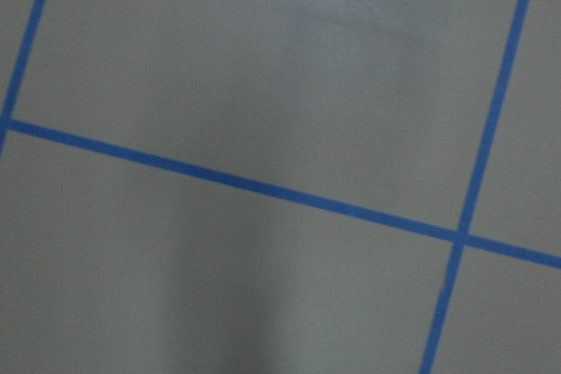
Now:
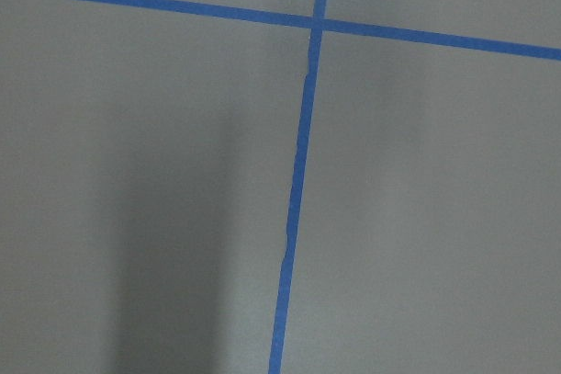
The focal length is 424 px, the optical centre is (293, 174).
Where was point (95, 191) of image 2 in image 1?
[161, 297]
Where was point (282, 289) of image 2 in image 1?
out of view
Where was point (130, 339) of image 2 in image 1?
out of view
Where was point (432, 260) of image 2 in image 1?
out of view
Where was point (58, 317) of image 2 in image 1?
out of view
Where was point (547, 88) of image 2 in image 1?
out of view
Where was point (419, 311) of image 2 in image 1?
out of view
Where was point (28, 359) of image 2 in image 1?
out of view
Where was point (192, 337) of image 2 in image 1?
out of view
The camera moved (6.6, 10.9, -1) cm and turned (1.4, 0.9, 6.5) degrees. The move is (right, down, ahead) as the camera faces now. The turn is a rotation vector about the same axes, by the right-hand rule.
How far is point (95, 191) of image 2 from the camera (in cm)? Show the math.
Same point in image 1: (161, 297)
Lens distortion: small
Corrected for the turn = (161, 297) rotated by (-1.4, -0.9, -6.5) degrees = (168, 324)
Disparity in y = 324 - 191 = 133 px
Pixels from centre = 324 - 174 = 150 px
Depth = (focal length * move down - pixels from centre * move ahead) / disparity = (424 * 10.9 - 150 * (-1)) / 133 = (4621.6 - (-150)) / 133 = 4771.6 / 133 = 35.9 cm
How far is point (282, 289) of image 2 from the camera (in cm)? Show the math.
Same point in image 1: out of view, so can't triangulate
Depth by eye ~ 36.3 cm
